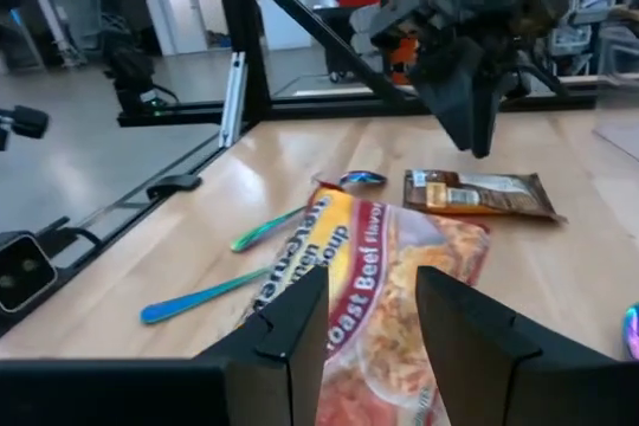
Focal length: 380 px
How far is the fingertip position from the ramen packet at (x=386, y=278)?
76 mm
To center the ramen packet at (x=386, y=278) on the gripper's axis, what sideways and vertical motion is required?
right 14 mm; down 37 mm
